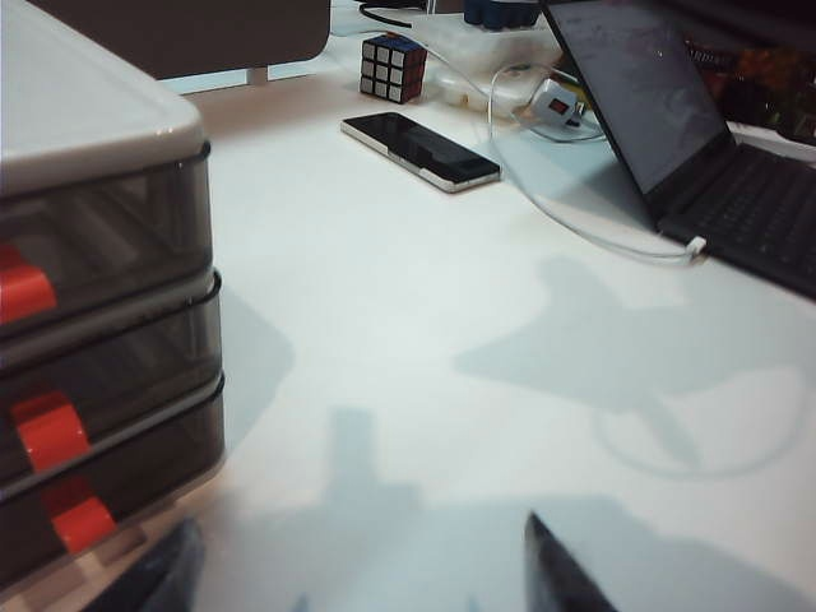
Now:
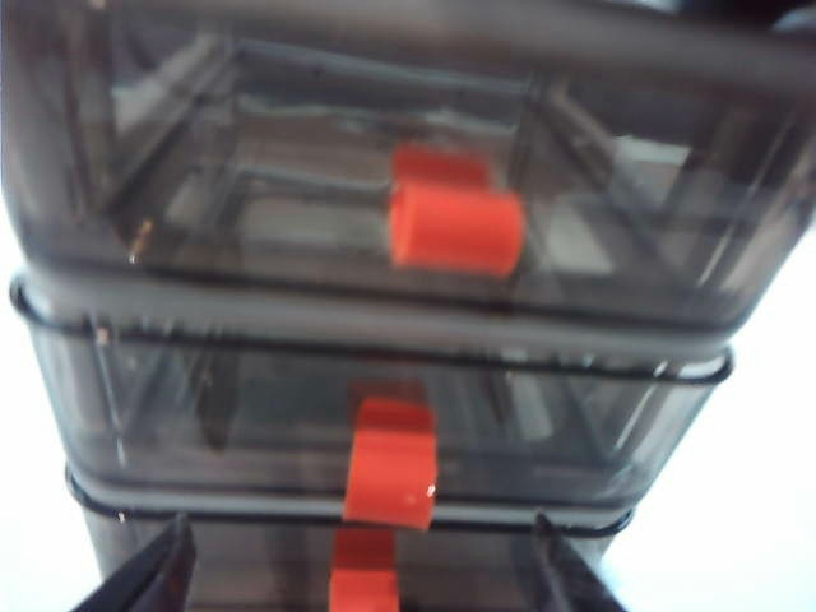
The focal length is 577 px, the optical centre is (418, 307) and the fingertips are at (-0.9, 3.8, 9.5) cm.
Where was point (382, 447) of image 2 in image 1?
[37, 428]
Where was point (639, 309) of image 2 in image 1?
[159, 277]
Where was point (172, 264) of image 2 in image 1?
out of view
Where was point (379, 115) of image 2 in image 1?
out of view
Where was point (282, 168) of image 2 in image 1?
out of view
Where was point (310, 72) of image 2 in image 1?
out of view
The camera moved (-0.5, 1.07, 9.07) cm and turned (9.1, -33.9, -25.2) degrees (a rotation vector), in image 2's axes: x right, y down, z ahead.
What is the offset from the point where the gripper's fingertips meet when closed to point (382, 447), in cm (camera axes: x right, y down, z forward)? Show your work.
Match in image 1: (37, 428)
Lens distortion: small
Corrected for the turn = (37, 428) rotated by (-9.1, 33.9, 25.2) degrees = (380, 414)
Shift in y = 414 - 447 = -33 px
Pixels from centre = 414 - 307 = 107 px
Depth = (focal length × move down - pixels from centre × move ahead) / shift = (577 × 1.07 - 107 × 9.07) / (-33) = (617.39 - 970.49) / (-33) = -353.1 / (-33) = 10.7 cm
Right of the camera = (x - centre x) × depth / focal length = (382 - 418) × 10.7 / 577 = -0.7 cm
Down from the camera = (y - centre y) × depth / focal length = (447 - 307) × 10.7 / 577 = 2.6 cm
From the fingertips = (right, down, depth) - fingertips = (-0.7, 2.6, 10.7) - (-0.9, 3.8, 9.5) = (0.2, -1.2, 1.2) cm
If I closed now, would that point be between the fingertips? no
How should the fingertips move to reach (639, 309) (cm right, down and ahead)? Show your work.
Match in image 1: (159, 277)
Lens distortion: small
Corrected for the turn = (159, 277) rotated by (-9.1, 33.9, 25.2) degrees = (522, 340)
Shift in x = 522 - 639 = -117 px
Pixels from centre = 522 - 418 = 104 px
Depth = (focal length × move right - pixels from centre × move ahead) / shift = (577 × (-0.5) - 104 × 9.07) / (-117) = (-288.5 - 943.28) / (-117) = -1231.78 / (-117) = 10.5 cm
Right of the camera = (x - centre x) × depth / focal length = (639 - 418) × 10.5 / 577 = 4.0 cm
Down from the camera = (y - centre y) × depth / focal length = (309 - 307) × 10.5 / 577 = 0.0 cm
From the fingertips = (right, down, depth) - fingertips = (4.0, 0.0, 10.5) - (-0.9, 3.8, 9.5) = (4.9, -3.8, 1.0) cm
If I closed now, would that point be between the fingertips? no
